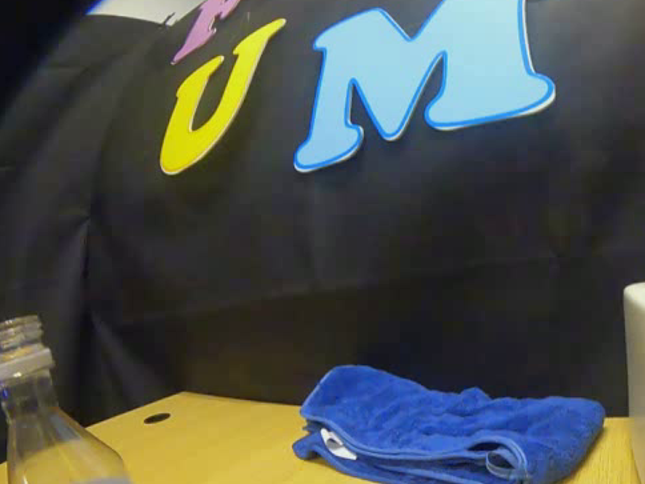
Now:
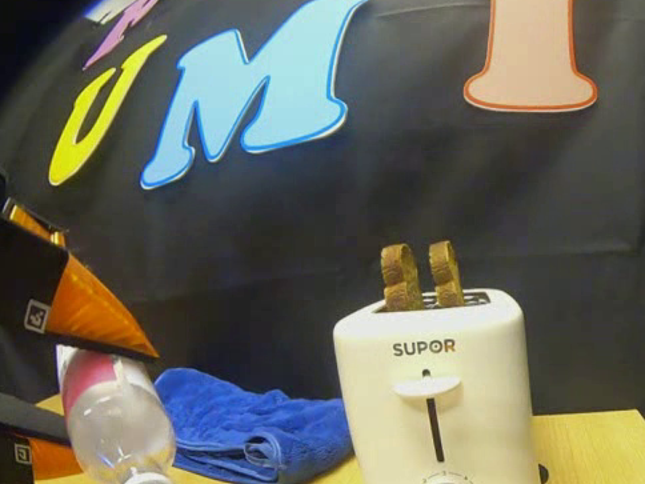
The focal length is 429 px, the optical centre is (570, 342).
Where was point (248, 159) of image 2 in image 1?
[435, 137]
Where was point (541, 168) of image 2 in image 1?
out of view
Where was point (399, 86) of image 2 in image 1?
[600, 65]
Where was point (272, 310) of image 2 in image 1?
[476, 300]
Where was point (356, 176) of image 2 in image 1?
[573, 157]
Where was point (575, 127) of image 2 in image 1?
out of view
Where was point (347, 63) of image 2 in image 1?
[537, 40]
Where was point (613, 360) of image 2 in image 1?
out of view
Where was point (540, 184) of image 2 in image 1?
out of view
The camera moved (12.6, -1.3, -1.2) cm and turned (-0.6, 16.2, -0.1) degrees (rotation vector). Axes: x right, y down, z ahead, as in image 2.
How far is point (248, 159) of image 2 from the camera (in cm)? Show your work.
Match in image 1: (435, 137)
Lens distortion: too large to triangulate
Depth ~ 35.2 cm
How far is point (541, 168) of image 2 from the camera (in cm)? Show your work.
Match in image 1: out of view, so can't triangulate
Depth ~ 45.0 cm
